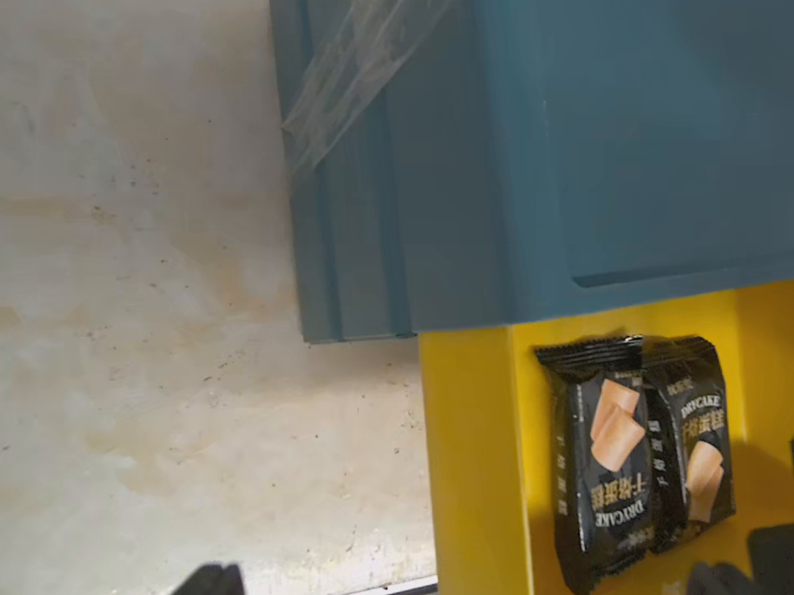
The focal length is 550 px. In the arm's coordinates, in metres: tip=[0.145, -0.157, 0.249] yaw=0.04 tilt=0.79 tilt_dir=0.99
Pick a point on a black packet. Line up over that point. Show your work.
Black packet: at (604, 495)
Where the gripper would land: (219, 414)
Error right in the picture ~ 0.109 m
Error up in the picture ~ -0.017 m
Picture right, in the arm's axes = (cos(yaw), sin(yaw)) = (cos(0.04), sin(0.04)) = (0.999, 0.040)
Picture up, in the arm's axes = (-sin(yaw), cos(yaw)) = (-0.040, 0.999)
Move = error right * picture right + error up * picture up = 0.109 * (0.999, 0.040) + (-0.017) * (-0.040, 0.999) = (0.110, -0.013) m
New position = tip + move = (0.145, -0.157) + (0.110, -0.013) = (0.255, -0.170) m
Length of the move = sqrt(0.110**2 + (-0.013)**2) = 0.111 m
Lined up before moving (within 0.02 m)? 0.111 >= 0.02, so no
